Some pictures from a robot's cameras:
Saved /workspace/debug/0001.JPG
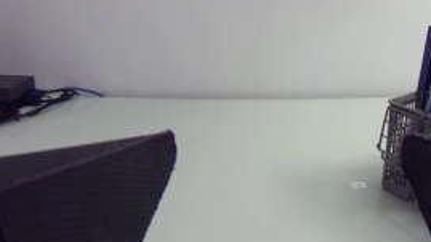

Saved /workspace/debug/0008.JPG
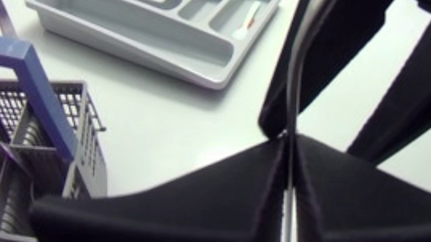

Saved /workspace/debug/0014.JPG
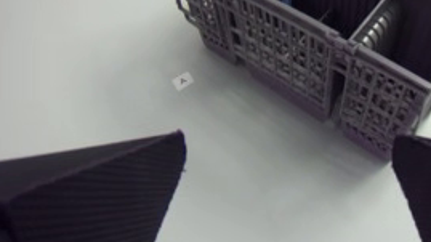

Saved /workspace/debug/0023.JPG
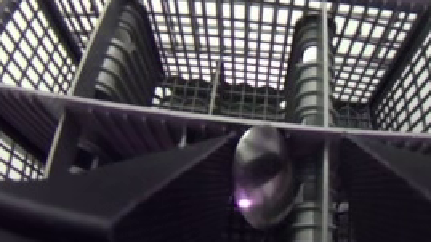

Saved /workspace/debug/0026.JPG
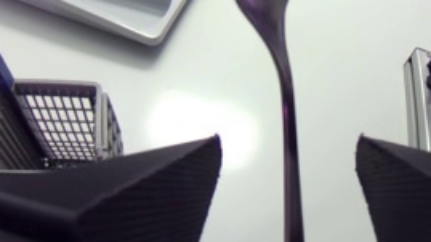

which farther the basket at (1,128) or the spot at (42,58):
The spot at (42,58).
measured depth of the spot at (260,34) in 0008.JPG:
0.565 metres.
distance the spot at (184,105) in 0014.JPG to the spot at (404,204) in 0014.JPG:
0.204 metres.
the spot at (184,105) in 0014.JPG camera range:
0.329 metres.
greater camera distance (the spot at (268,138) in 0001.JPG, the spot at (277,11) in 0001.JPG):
The spot at (277,11) in 0001.JPG.
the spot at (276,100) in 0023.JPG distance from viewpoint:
0.231 metres.
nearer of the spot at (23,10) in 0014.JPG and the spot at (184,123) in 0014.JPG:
The spot at (184,123) in 0014.JPG.
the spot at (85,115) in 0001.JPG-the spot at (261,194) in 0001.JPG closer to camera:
The spot at (261,194) in 0001.JPG.
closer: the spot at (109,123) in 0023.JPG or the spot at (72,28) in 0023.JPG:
The spot at (109,123) in 0023.JPG.
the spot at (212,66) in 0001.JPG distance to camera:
0.804 metres.
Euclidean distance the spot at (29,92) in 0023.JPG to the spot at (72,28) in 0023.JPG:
0.090 metres.
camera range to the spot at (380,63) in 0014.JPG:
0.178 metres.
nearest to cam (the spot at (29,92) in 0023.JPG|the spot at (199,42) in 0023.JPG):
The spot at (29,92) in 0023.JPG.
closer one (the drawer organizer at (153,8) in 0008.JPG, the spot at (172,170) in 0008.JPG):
The spot at (172,170) in 0008.JPG.
